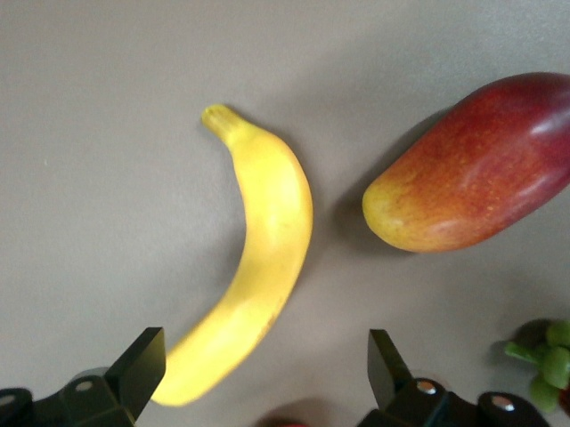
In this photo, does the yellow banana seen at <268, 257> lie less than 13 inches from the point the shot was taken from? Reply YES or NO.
YES

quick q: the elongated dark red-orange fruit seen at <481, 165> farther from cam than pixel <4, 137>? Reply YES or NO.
NO

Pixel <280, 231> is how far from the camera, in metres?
Around 0.185 metres.

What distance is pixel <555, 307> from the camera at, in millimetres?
Approximately 217 millimetres.

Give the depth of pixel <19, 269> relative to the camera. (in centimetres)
About 23.8 centimetres from the camera.

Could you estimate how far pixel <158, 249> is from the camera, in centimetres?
Around 22.9 centimetres.

